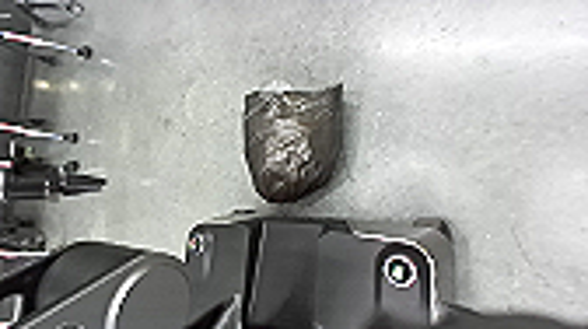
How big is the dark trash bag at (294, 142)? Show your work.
True span: about 29.9 cm
Edge pixels: (294, 92), (294, 201)
Span in the image = 201 - 92 = 109 px
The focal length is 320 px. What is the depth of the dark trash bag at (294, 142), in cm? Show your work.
Depth = focal length * true span / span in the image = 320 * 29.9 / 109 = 87.8 cm
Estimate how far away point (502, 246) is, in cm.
72.6
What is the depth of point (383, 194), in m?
0.878
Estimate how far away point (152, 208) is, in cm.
144.6
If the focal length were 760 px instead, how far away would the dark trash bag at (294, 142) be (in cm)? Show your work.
Depth = focal length * true span / span in the image = 760 * 29.9 / 109 = 208.5 cm
